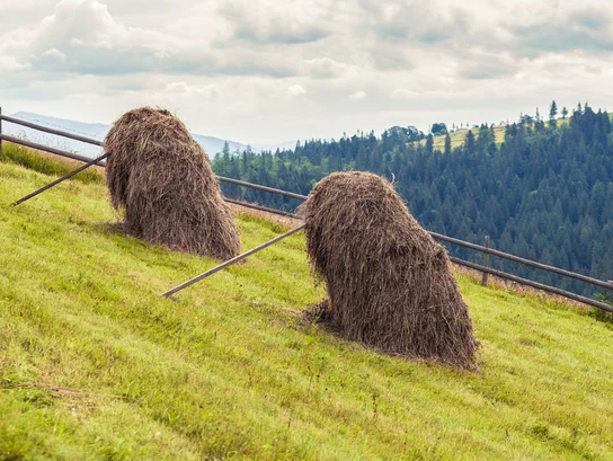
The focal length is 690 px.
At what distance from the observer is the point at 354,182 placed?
1182cm

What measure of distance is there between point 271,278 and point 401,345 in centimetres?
441

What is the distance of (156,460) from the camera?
521cm

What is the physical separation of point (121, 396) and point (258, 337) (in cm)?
415

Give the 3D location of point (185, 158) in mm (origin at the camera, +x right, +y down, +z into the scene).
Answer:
(-2690, -1602, 15335)

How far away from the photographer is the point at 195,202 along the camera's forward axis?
15325 millimetres

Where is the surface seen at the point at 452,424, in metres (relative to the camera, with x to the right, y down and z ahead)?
(1.85, 2.46, 8.82)

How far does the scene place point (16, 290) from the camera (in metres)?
8.20

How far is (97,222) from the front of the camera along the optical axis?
619 inches

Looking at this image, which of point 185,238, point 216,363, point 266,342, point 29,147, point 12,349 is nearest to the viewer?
point 12,349

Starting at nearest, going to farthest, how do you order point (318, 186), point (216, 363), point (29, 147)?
point (216, 363) < point (318, 186) < point (29, 147)

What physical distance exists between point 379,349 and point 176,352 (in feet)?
13.8

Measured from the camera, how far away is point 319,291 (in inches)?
601

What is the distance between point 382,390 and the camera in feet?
30.9

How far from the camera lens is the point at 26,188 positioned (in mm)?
17188

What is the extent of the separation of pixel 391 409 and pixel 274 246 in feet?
37.1

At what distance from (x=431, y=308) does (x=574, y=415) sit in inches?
106

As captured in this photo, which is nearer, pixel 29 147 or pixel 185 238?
pixel 185 238

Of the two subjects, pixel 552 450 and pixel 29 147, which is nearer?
pixel 552 450

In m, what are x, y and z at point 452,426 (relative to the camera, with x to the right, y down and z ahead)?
(1.83, 2.46, 8.71)

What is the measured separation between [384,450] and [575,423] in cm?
460

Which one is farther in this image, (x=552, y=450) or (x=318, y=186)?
(x=318, y=186)

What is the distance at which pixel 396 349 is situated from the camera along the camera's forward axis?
1142 centimetres
